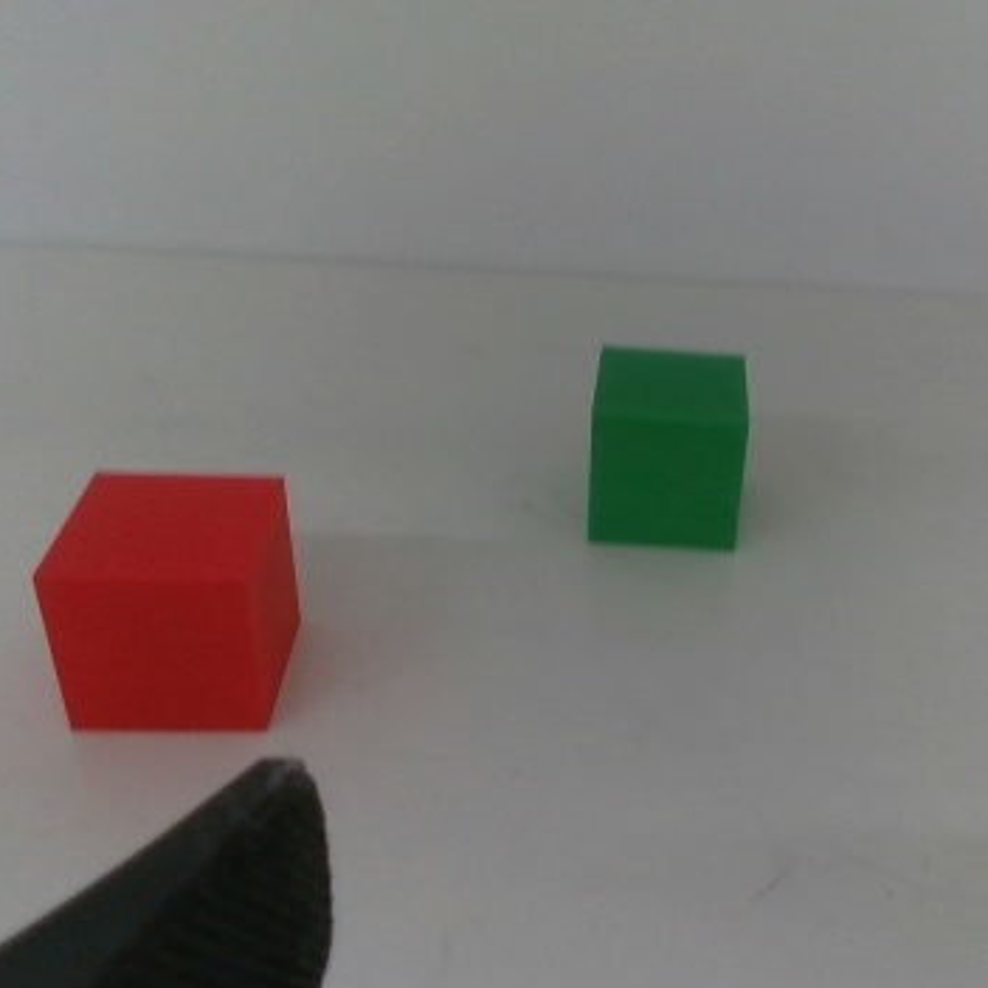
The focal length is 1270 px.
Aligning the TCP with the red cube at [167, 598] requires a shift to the left.
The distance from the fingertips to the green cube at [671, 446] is 30 cm.
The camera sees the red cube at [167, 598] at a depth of 32 cm.
